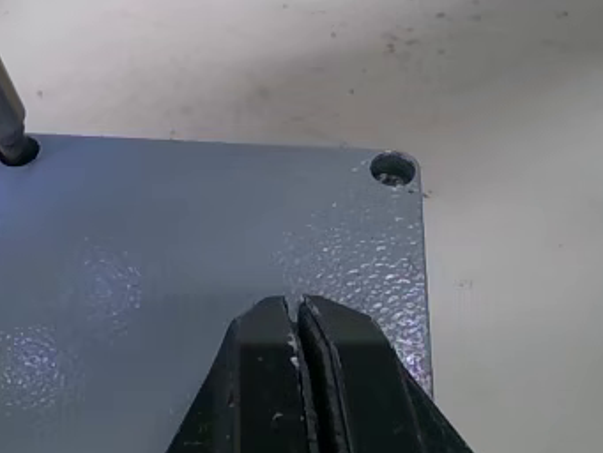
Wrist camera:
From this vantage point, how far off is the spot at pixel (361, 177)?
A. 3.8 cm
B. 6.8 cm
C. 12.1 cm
C.
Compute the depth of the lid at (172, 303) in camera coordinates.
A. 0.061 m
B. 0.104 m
B.
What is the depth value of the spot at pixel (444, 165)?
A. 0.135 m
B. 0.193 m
B.
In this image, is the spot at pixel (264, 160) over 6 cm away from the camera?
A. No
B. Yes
B.
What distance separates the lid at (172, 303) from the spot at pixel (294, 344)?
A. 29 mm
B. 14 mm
A.
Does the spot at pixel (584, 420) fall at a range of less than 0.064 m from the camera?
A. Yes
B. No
B.
